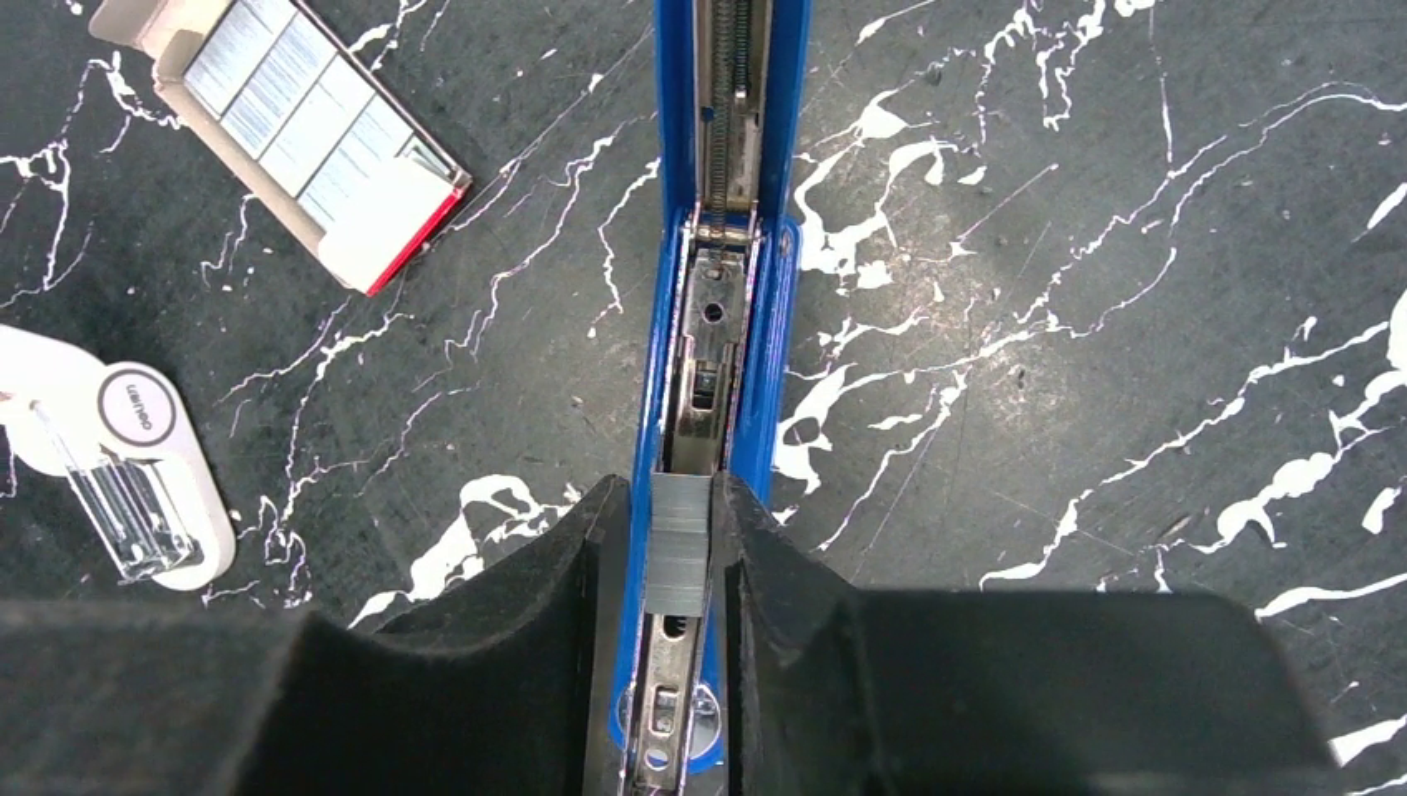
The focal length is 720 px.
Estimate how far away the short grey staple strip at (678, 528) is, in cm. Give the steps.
Actual size: about 3.1 cm
Endpoints: (673, 616), (682, 475)
Apparent size = sqrt((682 - 673)^2 + (616 - 475)^2) = 141 px
Depth = focal length * actual size / apparent size = 720 * 3.1 / 141 = 15.8 cm
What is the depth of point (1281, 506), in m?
0.168
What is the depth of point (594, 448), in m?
0.188
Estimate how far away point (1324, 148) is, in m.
0.150
